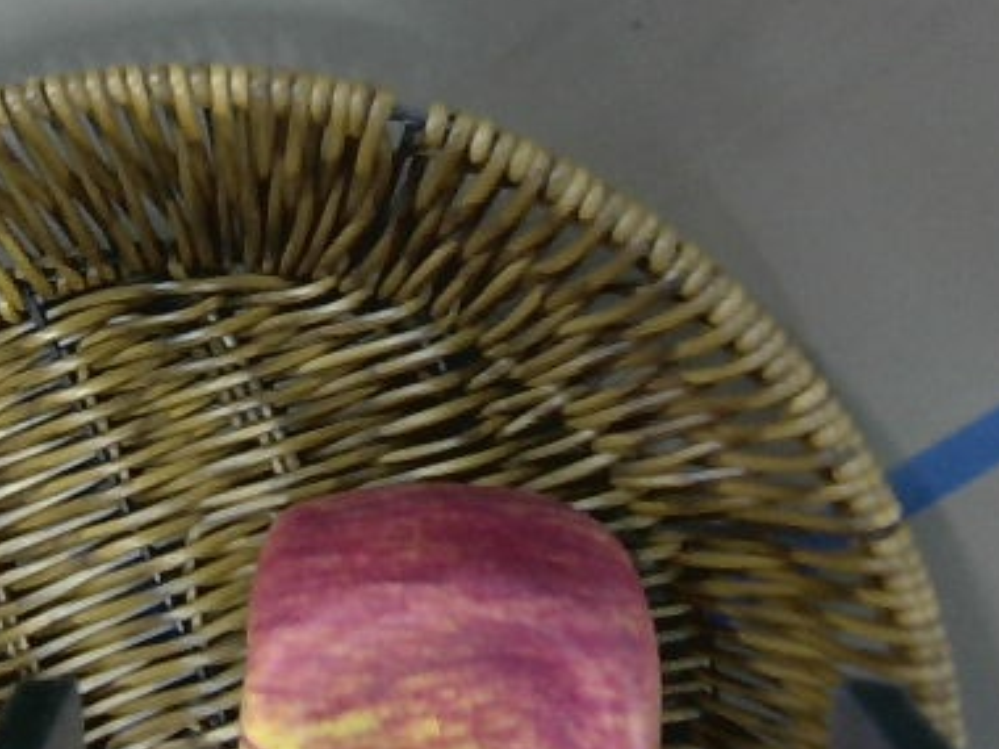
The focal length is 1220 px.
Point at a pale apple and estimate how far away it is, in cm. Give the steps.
Pixel: (448, 710)
Edge pixels: (242, 707), (662, 726)
Apparent size = √((662 - 242)² + (726 - 707)²) = 420 px
Real size ≈ 5.9 cm
Depth = focal length · real size / apparent size = 1220 · 5.9 / 420 = 17.1 cm
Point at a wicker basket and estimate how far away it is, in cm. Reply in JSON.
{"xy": [6, 371], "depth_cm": 22.0}
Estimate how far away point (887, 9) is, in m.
0.215
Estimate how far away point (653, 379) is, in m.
0.205
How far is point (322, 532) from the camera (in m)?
0.173
